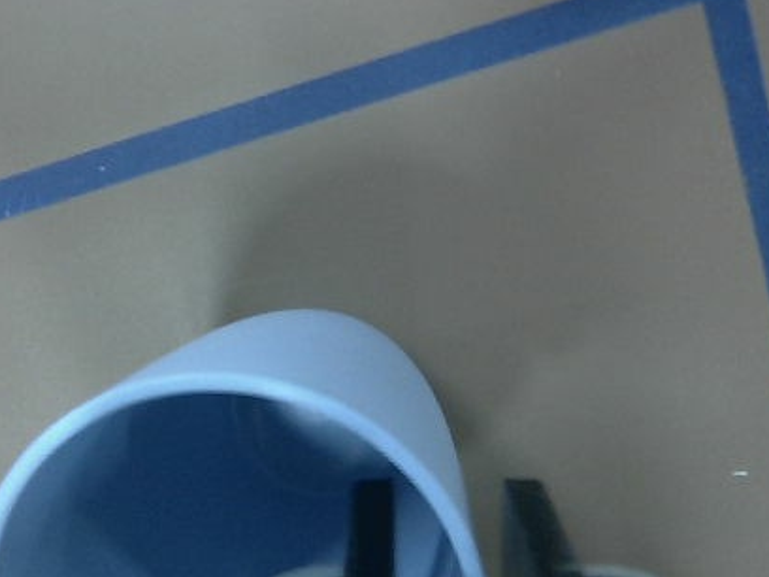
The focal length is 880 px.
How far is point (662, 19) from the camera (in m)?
0.210
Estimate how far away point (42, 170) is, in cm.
22.7
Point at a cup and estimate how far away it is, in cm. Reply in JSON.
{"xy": [195, 487], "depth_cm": 21.3}
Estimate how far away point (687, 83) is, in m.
0.212
